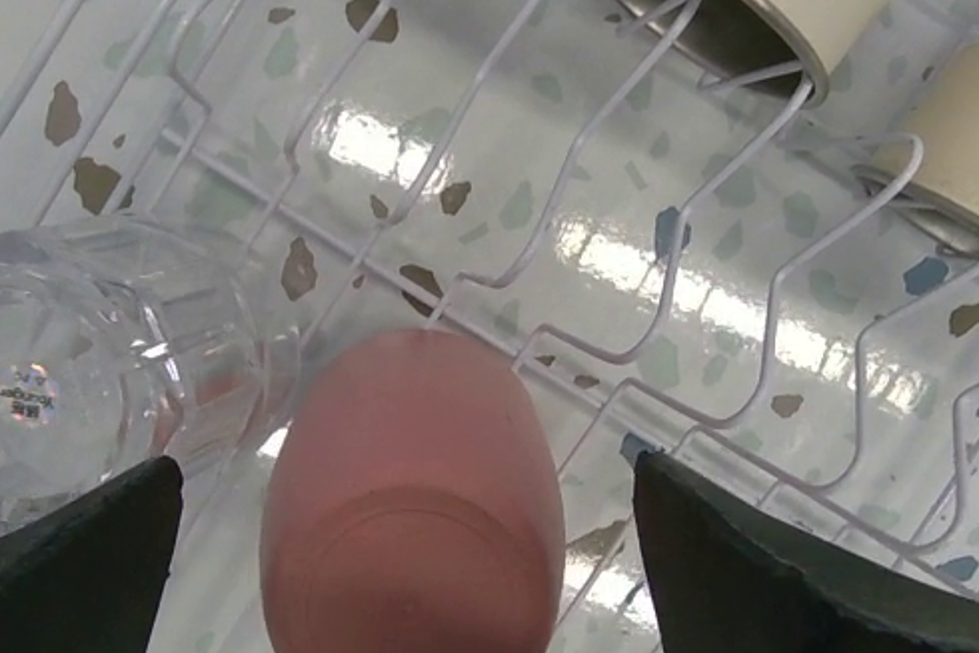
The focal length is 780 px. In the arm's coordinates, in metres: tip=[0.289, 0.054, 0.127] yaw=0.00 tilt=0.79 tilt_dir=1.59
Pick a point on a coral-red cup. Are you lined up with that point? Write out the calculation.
Coral-red cup: pixel (414, 514)
Spot straight below the gripper: (409, 468)
Error right in the picture: about 0.002 m
Error up in the picture: about -0.004 m
Picture right, in the arm's axes = (cos(yaw), sin(yaw)) = (cos(0.00), sin(0.00)) = (1.000, 0.000)
Picture up, in the arm's axes = (-sin(yaw), cos(yaw)) = (0.000, 1.000)
Move = error right * picture right + error up * picture up = 0.002 * (1.000, 0.000) + (-0.004) * (0.000, 1.000) = (0.002, -0.004) m
Goal = tip + move = (0.289, 0.054) + (0.002, -0.004) = (0.291, 0.050) m
Length of the move = sqrt(0.002^2 + (-0.004)^2) = 0.004 m
Lined up (within 0.02 m)? 0.004 < 0.02, so yes
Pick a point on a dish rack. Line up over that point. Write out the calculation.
Dish rack: pixel (312, 72)
Spot straight below the gripper: (409, 468)
Error right in the picture: about -0.039 m
Error up in the picture: about 0.107 m
Picture right, in the arm's axes = (cos(yaw), sin(yaw)) = (cos(0.00), sin(0.00)) = (1.000, 0.000)
Picture up, in the arm's axes = (-sin(yaw), cos(yaw)) = (0.000, 1.000)
Move = error right * picture right + error up * picture up = -0.039 * (1.000, 0.000) + 0.107 * (0.000, 1.000) = (-0.039, 0.107) m
Goal = tip + move = (0.289, 0.054) + (-0.039, 0.107) = (0.250, 0.161) m
Length of the move = sqrt((-0.039)^2 + 0.107^2) = 0.114 m
Lined up already (within 0.02 m)? 0.114 >= 0.02, so no
